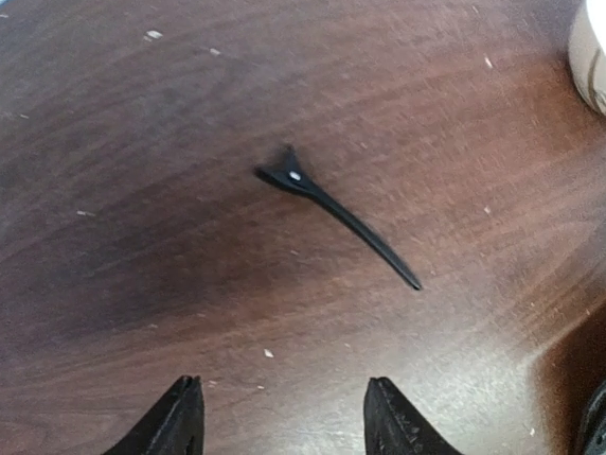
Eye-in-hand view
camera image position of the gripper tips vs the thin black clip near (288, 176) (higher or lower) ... lower
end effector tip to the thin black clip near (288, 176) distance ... 12.8 centimetres
